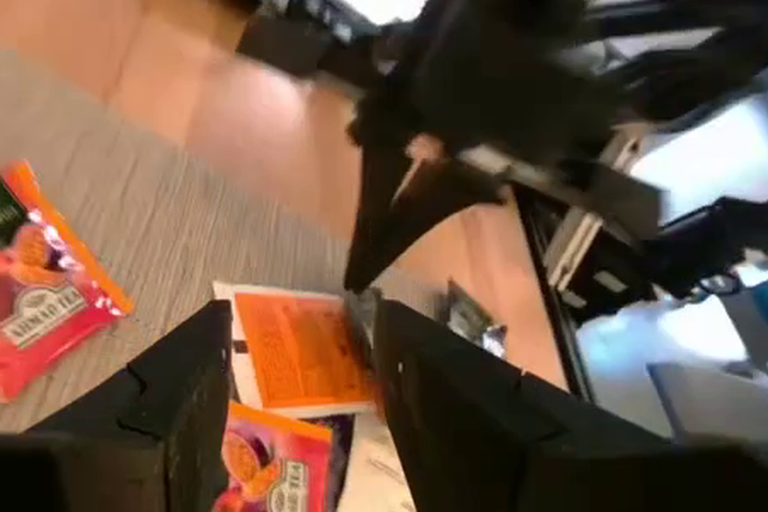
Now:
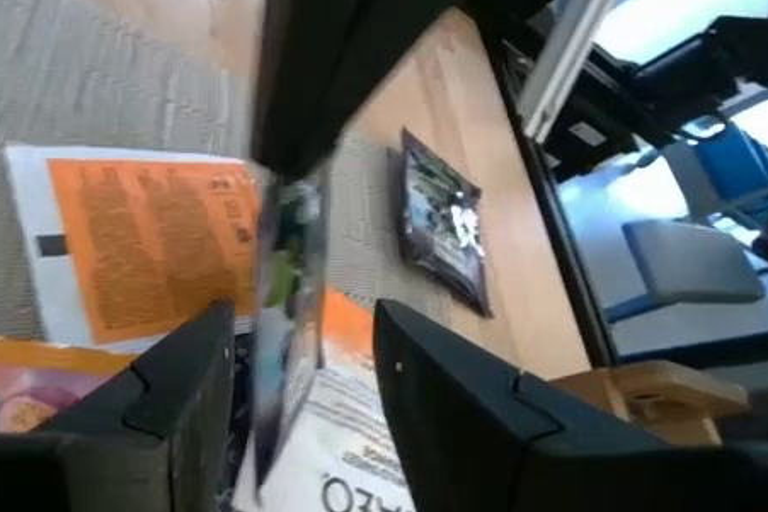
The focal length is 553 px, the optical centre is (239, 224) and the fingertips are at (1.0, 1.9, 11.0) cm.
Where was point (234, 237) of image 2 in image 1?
[338, 351]
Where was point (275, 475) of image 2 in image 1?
[343, 506]
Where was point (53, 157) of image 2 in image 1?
[237, 291]
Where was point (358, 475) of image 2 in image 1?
out of view
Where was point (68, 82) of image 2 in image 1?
[243, 242]
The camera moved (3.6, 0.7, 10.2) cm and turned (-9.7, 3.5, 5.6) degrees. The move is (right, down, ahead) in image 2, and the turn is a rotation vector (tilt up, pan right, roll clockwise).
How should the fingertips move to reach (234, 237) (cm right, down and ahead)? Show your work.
Same point in image 1: (338, 351)
Lens distortion: small
With the camera's turn undone = (338, 351) rotated by (9.7, -3.5, -5.6) degrees = (309, 246)
Disparity in x = 309 - 234 = 75 px
Pixels from centre = 309 - 239 = 70 px
Depth = (focal length * move right - pixels from centre * move ahead) / disparity = (553 * 3.6 - 70 * 10.2) / 75 = (1990.8 - 714) / 75 = 1276.8 / 75 = 17.0 cm
Right of the camera = (x - centre x) * depth / focal length = (234 - 239) * 17.0 / 553 = -0.2 cm
Down from the camera = (y - centre y) * depth / focal length = (237 - 224) * 17.0 / 553 = 0.4 cm
Offset = (right, down, depth) - fingertips = (-0.2, 0.4, 17.0) - (1.0, 1.9, 11.0) = (-1.2, -1.5, 6.0) cm
Between the fingers? no
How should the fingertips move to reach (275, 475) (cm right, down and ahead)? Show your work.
Same point in image 1: (343, 506)
Lens distortion: small
With the camera's turn undone = (343, 506) rotated by (9.7, -3.5, -5.6) degrees = (323, 386)
Disparity in y = 386 - 475 = -89 px
Pixels from centre = 386 - 224 = 162 px
Depth = (focal length * move down - pixels from centre * move ahead) / disparity = (553 * 0.7 - 162 * 10.2) / (-89) = (387.1 - 1652.4) / (-89) = -1265.3 / (-89) = 14.2 cm
Right of the camera = (x - centre x) * depth / focal length = (275 - 239) * 14.2 / 553 = 0.9 cm
Down from the camera = (y - centre y) * depth / focal length = (475 - 224) * 14.2 / 553 = 6.4 cm
Offset = (right, down, depth) - fingertips = (0.9, 6.4, 14.2) - (1.0, 1.9, 11.0) = (-0.1, 4.5, 3.2) cm
Between the fingers? no
